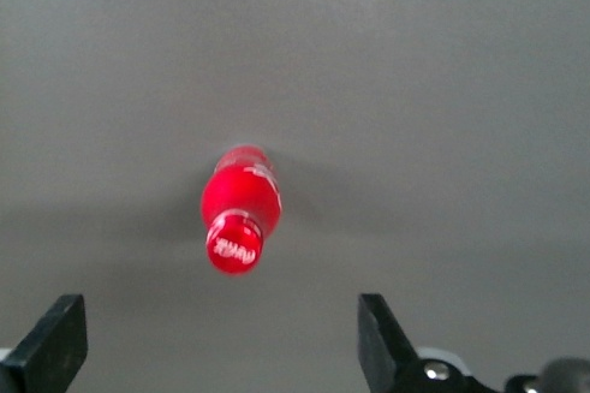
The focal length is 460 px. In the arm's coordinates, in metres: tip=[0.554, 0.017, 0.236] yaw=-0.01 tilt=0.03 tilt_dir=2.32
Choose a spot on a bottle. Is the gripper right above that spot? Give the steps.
Bottle: at (242, 208)
Spot straight below the gripper: (228, 244)
Offset right in the image ≈ 0.006 m
Offset up in the image ≈ 0.010 m
Image right, in the arm's axes = (cos(yaw), sin(yaw)) = (cos(-0.01), sin(-0.01)) = (1.000, -0.010)
Image up, in the arm's axes = (-sin(yaw), cos(yaw)) = (0.010, 1.000)
Move = offset right · image right + offset up · image up = 0.006 · (1.000, -0.010) + 0.010 · (0.010, 1.000) = (0.006, 0.010) m
New position = tip + move = (0.554, 0.017) + (0.006, 0.010) = (0.560, 0.027) m
Distance to move = √(0.006² + 0.010²) = 0.012 m
Lined up (within 0.02 m)? 0.012 < 0.02, so yes
